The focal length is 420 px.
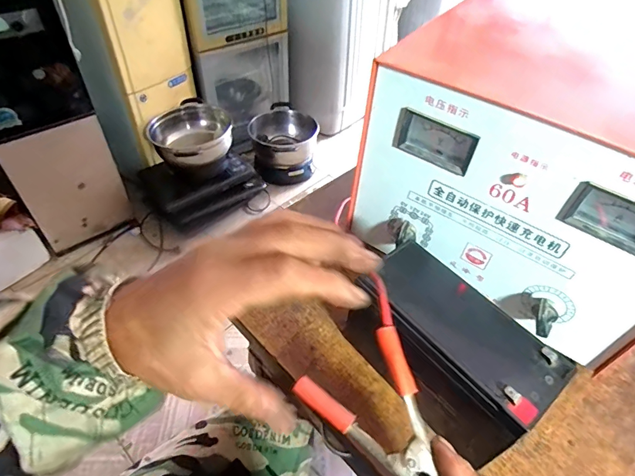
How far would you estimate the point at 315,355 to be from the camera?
1.268ft

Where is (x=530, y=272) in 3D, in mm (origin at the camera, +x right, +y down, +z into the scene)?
(179, 29, 355)

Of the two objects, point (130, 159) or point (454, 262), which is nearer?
point (454, 262)

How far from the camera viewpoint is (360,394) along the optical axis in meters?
0.367

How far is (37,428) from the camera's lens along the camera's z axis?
0.263 metres

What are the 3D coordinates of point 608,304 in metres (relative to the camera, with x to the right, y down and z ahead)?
(0.226, 0.052, 0.329)

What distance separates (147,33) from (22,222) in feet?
2.311

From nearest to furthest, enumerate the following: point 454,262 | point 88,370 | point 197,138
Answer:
point 88,370 → point 454,262 → point 197,138

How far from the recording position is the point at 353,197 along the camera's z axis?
424mm

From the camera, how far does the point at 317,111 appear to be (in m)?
1.860

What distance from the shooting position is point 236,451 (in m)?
0.577

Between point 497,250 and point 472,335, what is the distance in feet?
0.291

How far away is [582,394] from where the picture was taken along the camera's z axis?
0.376 m

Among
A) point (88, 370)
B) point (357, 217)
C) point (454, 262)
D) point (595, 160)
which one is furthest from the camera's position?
point (357, 217)

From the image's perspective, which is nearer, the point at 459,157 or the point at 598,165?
the point at 598,165

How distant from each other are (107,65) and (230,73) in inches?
21.99

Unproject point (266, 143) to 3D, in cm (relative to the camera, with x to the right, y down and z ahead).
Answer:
(-22.1, -40.8, 181.1)

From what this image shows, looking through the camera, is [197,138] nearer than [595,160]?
No

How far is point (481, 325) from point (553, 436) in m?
0.103

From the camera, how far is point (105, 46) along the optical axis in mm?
1231

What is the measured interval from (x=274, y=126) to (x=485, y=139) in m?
1.568

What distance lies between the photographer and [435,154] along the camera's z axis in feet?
1.132

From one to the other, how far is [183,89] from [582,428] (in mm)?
1501
